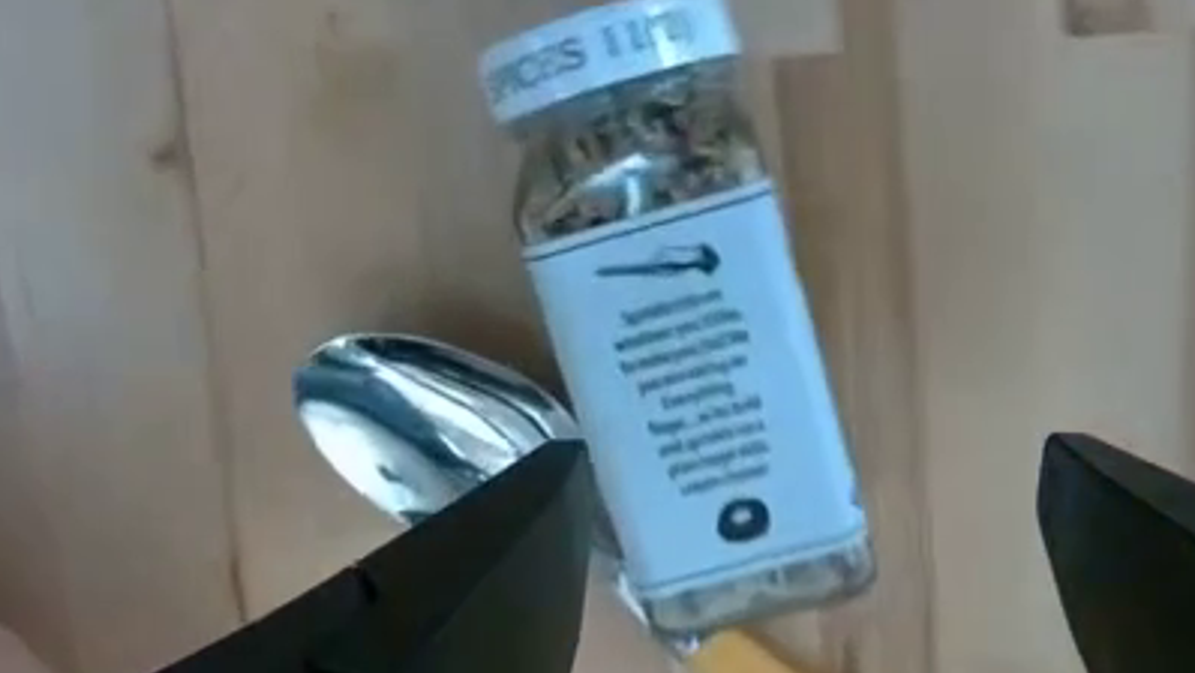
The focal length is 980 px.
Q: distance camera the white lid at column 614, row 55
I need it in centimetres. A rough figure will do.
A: 15 centimetres.
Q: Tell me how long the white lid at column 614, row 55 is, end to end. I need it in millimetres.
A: 41 millimetres.
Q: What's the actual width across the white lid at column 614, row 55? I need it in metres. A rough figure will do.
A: 0.01 metres.
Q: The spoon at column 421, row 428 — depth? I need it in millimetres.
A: 187 millimetres.
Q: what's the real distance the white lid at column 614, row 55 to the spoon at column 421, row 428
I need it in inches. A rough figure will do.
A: 3 inches.
